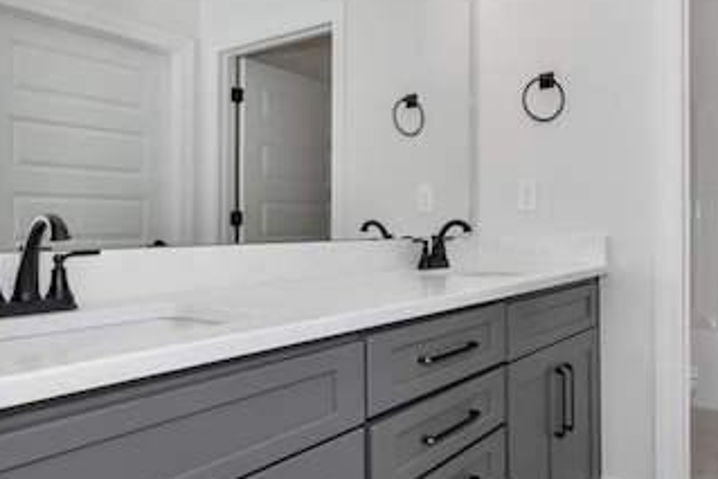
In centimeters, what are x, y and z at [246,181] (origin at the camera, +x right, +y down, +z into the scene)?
(-27, -15, 162)

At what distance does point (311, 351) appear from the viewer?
1.00 m

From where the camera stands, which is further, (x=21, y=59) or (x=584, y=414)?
(x=584, y=414)

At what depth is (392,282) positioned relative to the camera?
1667 mm

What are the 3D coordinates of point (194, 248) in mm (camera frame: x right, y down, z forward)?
(-364, 20, 1495)

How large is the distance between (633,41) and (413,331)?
1376mm

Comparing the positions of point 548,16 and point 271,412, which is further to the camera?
point 548,16

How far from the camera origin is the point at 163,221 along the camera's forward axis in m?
1.45

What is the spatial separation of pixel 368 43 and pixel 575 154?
31.5 inches

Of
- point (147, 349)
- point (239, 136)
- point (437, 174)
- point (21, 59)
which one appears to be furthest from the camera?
point (437, 174)

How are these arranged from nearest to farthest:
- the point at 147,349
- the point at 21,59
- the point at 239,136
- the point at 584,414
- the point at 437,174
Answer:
1. the point at 147,349
2. the point at 21,59
3. the point at 239,136
4. the point at 584,414
5. the point at 437,174

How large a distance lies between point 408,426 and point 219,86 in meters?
0.91

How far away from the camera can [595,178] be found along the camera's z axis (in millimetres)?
2017

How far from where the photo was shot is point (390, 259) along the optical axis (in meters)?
2.06

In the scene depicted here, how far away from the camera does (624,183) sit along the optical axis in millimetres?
1952

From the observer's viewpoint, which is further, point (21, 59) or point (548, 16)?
point (548, 16)

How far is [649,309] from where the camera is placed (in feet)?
6.27

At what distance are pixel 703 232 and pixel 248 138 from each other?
2.94 meters

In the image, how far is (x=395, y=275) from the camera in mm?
1898

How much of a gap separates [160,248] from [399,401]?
2.14ft

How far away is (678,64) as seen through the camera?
1.82 metres

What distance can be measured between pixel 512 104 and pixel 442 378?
4.34 feet

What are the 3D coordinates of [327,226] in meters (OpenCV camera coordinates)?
(-0.08, -0.04, 1.84)
